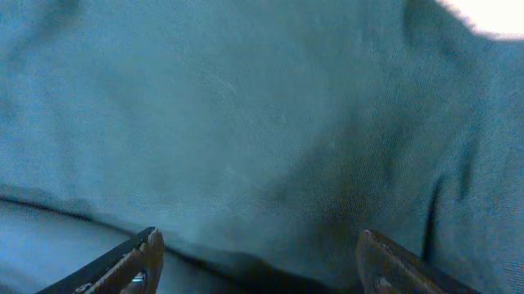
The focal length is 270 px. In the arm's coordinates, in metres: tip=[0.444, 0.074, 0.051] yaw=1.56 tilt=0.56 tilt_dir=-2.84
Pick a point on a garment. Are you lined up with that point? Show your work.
Garment: at (264, 126)
Going straight down, the gripper lands at: (279, 216)
Gap right in the picture ~ -0.009 m
Gap up in the picture ~ 0.053 m
Picture right, in the arm's axes = (cos(yaw), sin(yaw)) = (cos(1.56), sin(1.56)) = (0.011, 1.000)
Picture up, in the arm's axes = (-sin(yaw), cos(yaw)) = (-1.000, 0.011)
Move = gap right * picture right + gap up * picture up = -0.009 * (0.011, 1.000) + 0.053 * (-1.000, 0.011) = (-0.053, -0.008) m
Target = tip + move = (0.444, 0.074) + (-0.053, -0.008) = (0.391, 0.066) m
Distance to move = sqrt((-0.053)**2 + (-0.008)**2) = 0.054 m
Lined up (within 0.02 m)? 0.054 >= 0.02, so no
